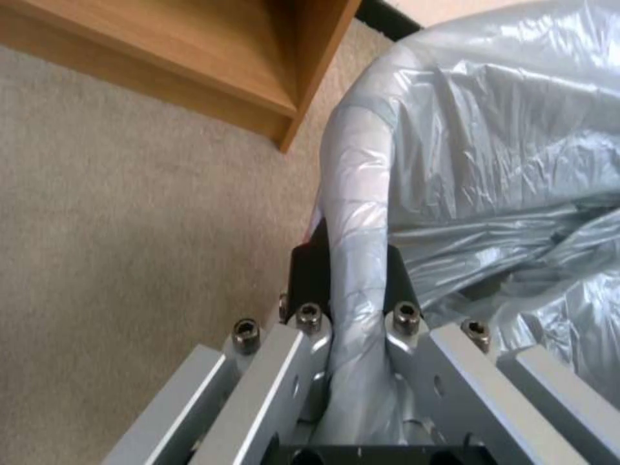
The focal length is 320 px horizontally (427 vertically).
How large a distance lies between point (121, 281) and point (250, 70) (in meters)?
0.245

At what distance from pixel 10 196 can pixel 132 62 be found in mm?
163

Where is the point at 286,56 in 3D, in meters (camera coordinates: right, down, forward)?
(-0.035, -0.191, 0.450)

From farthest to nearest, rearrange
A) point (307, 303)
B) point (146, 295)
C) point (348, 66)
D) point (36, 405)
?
point (348, 66) > point (146, 295) > point (36, 405) > point (307, 303)

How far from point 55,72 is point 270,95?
249 mm

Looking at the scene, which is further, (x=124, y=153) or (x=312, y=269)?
(x=124, y=153)

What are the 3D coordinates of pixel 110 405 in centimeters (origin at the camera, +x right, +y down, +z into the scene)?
(-18.6, 11.9, 28.8)

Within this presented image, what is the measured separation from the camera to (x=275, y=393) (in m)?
0.072

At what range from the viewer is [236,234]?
0.401 m

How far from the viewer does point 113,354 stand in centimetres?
30.2

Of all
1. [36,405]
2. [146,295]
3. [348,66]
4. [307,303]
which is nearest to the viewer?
[307,303]

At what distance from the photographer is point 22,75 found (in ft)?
1.123

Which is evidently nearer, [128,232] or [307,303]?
[307,303]

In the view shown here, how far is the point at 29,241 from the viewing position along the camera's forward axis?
0.300 meters

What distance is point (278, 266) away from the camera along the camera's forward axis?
16.24 inches

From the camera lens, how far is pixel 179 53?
365 mm

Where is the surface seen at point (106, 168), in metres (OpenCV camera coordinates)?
(-0.233, -0.056, 0.354)

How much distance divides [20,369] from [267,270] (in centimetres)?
24.3

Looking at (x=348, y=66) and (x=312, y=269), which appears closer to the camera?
(x=312, y=269)

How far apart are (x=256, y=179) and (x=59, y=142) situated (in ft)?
0.738

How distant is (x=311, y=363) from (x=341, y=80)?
0.571 m

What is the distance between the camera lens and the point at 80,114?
359mm

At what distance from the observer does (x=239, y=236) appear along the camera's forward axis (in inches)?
15.81
